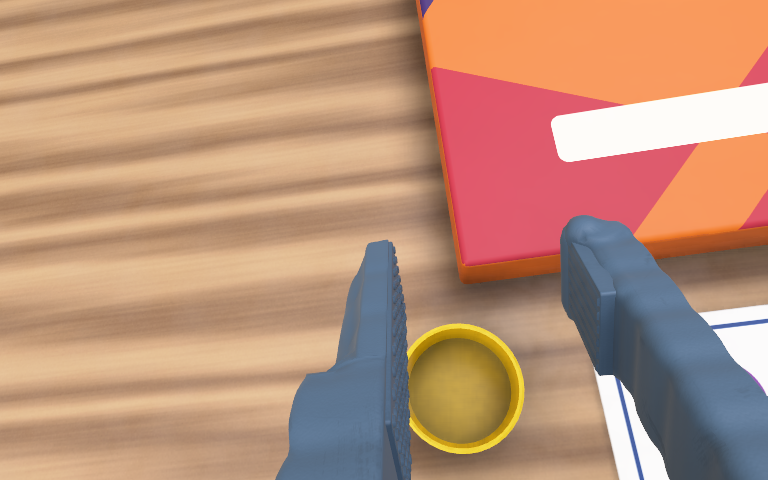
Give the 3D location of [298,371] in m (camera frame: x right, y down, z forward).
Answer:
(-0.062, 0.096, 0.382)

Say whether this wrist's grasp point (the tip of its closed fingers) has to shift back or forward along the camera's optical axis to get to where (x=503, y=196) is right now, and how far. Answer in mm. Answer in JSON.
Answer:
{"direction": "forward", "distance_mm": 142}

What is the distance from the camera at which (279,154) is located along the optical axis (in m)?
0.440

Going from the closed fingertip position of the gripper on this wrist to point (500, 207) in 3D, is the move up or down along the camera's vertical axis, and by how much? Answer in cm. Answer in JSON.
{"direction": "up", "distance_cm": 3.6}

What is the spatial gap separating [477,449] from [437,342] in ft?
0.278

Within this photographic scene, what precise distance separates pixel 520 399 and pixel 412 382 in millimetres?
82

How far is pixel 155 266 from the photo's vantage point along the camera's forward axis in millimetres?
422

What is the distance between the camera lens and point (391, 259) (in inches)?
7.19

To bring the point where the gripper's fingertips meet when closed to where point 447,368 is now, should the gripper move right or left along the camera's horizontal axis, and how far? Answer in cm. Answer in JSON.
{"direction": "right", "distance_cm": 3.8}

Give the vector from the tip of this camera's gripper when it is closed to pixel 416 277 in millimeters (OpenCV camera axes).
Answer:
(18, 13, 189)

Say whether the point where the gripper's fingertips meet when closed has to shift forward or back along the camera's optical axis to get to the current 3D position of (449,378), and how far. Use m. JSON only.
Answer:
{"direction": "forward", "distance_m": 0.160}

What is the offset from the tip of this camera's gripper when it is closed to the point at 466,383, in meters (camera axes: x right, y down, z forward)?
(0.050, 0.084, 0.157)

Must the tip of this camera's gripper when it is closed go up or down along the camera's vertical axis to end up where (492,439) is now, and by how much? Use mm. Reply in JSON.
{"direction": "down", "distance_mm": 102}

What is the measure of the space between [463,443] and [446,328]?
84 millimetres

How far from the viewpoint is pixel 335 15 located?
1.565ft

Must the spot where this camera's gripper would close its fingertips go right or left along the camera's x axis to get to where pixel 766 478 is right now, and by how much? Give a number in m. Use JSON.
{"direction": "right", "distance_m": 0.059}

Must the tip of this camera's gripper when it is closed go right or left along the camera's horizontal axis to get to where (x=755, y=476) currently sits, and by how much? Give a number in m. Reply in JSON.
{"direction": "right", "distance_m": 0.058}

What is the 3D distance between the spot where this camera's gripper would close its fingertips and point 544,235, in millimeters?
163

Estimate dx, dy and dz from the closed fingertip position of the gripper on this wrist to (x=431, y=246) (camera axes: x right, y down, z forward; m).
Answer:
(0.029, -0.010, 0.195)

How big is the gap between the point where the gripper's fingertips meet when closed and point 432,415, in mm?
188
